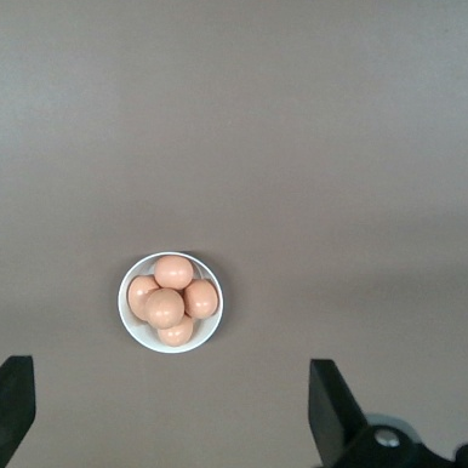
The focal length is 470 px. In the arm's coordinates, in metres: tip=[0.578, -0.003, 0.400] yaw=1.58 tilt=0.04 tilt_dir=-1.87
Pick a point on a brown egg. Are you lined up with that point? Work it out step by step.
Brown egg: pixel (199, 296)
Spot straight below the gripper: (208, 214)
Offset right in the image ≈ -0.009 m
Offset up in the image ≈ -0.087 m
Image right, in the arm's axes = (cos(yaw), sin(yaw)) = (cos(1.58), sin(1.58)) = (-0.009, 1.000)
Image up, in the arm's axes = (-sin(yaw), cos(yaw)) = (-1.000, -0.009)
Move = offset right * image right + offset up * image up = -0.009 * (-0.009, 1.000) + (-0.087) * (-1.000, -0.009) = (0.087, -0.008) m
New position = tip + move = (0.578, -0.003) + (0.087, -0.008) = (0.665, -0.011) m
Distance to move = sqrt(0.087^2 + (-0.008)^2) = 0.087 m
Lined up (within 0.02 m)? 0.087 >= 0.02, so no
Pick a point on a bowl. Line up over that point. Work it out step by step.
Bowl: pixel (143, 332)
Spot straight below the gripper: (208, 214)
Offset right in the image ≈ -0.075 m
Offset up in the image ≈ -0.134 m
Image right, in the arm's axes = (cos(yaw), sin(yaw)) = (cos(1.58), sin(1.58)) = (-0.009, 1.000)
Image up, in the arm's axes = (-sin(yaw), cos(yaw)) = (-1.000, -0.009)
Move = offset right * image right + offset up * image up = -0.075 * (-0.009, 1.000) + (-0.134) * (-1.000, -0.009) = (0.135, -0.074) m
New position = tip + move = (0.578, -0.003) + (0.135, -0.074) = (0.713, -0.077) m
Distance to move = sqrt(0.135^2 + (-0.074)^2) = 0.154 m
Lined up before the move (within 0.02 m)? 0.154 >= 0.02, so no
